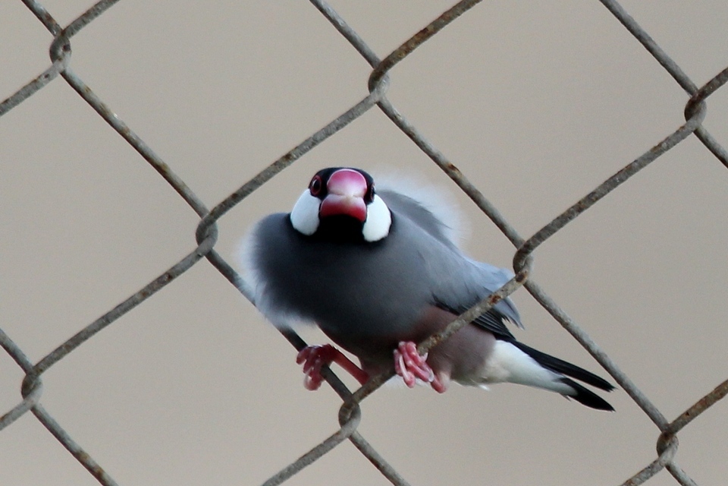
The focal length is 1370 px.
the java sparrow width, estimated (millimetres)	59
